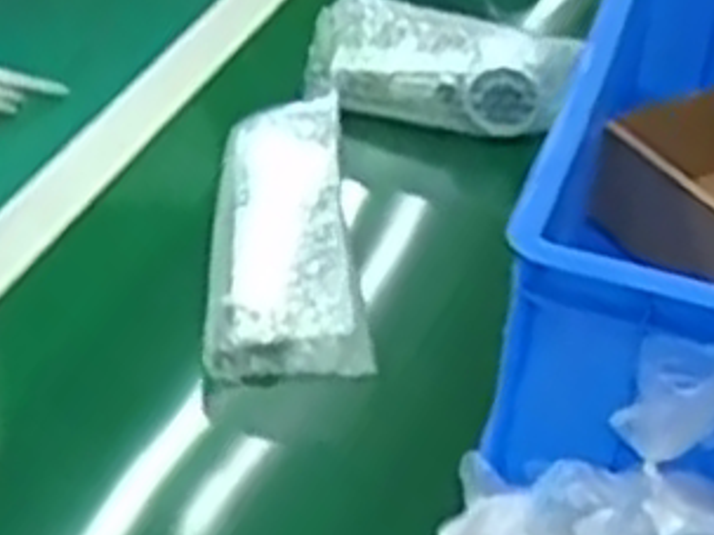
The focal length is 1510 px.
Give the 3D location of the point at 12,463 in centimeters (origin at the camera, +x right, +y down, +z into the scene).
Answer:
(-23.4, 13.3, 103.2)

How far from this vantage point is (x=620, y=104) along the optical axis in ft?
3.63

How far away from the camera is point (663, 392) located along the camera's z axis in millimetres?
680

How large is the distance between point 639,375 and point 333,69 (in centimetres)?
44.9

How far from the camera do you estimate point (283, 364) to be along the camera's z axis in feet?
2.83

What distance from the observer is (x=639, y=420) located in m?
0.69

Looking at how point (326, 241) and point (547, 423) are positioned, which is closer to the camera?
point (547, 423)

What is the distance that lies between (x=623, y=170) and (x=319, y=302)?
0.23 m

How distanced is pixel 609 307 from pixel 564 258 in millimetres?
34

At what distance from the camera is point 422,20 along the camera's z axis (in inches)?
41.97

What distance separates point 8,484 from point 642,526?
49.6cm

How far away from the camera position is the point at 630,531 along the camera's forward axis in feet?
2.31

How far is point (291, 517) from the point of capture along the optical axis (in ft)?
3.23

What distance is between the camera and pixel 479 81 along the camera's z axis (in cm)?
106.2

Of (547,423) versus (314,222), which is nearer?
(547,423)

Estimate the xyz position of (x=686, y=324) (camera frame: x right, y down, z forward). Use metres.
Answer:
(0.150, 0.026, 0.689)

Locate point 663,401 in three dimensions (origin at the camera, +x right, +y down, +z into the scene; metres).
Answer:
(0.136, 0.060, 0.673)

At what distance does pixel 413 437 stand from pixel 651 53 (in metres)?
0.34

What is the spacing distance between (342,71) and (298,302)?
27.9 centimetres

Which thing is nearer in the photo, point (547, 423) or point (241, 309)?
point (547, 423)

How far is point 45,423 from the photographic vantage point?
1035mm
